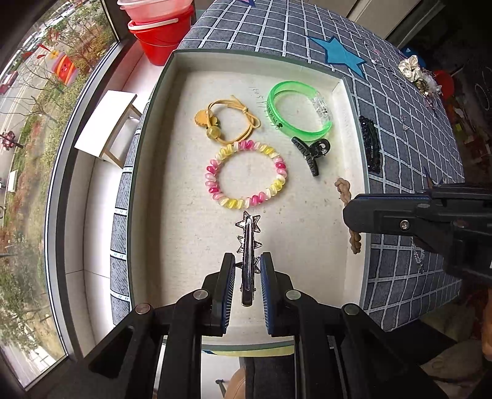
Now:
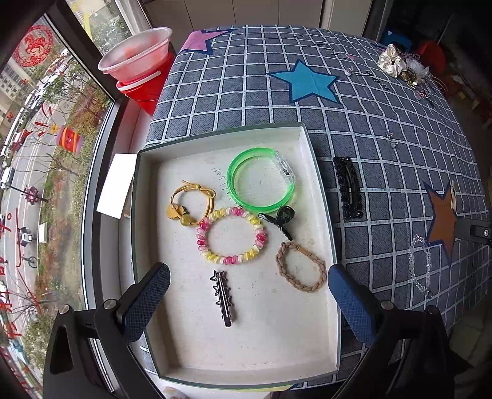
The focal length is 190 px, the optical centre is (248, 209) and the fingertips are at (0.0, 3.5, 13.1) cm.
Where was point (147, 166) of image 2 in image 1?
[174, 71]
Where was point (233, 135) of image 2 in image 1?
[278, 63]
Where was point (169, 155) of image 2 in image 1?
[204, 65]
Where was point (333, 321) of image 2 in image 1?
[355, 269]
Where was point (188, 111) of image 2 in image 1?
[226, 39]
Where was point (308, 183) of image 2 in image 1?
[338, 127]
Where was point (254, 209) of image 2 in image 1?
[292, 130]
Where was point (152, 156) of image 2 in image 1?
[184, 61]
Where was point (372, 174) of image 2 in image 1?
[388, 142]
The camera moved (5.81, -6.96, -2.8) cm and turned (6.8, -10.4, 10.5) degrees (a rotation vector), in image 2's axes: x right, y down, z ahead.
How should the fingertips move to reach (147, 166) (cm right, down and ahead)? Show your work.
Match in image 1: (174, 71)
Lens distortion: too large to triangulate
Depth ~ 22.9 cm
Right of the camera ~ -13.8 cm
Down from the camera ~ -5.9 cm
Offset = (right, down, depth) - fingertips = (-13.8, -5.9, 22.9) - (0.0, 3.5, 13.1) = (-13.8, -9.4, 9.8) cm
Would closing now pinch that exact spot? no
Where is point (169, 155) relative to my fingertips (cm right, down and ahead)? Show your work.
Match in image 1: (204, 65)
Lens distortion: too large to triangulate
Depth ~ 23.1 cm
Right of the camera ~ -10.5 cm
Down from the camera ~ -7.2 cm
Offset = (right, down, depth) - fingertips = (-10.5, -7.2, 23.1) - (0.0, 3.5, 13.1) = (-10.5, -10.7, 10.0) cm
Would closing now pinch that exact spot? no
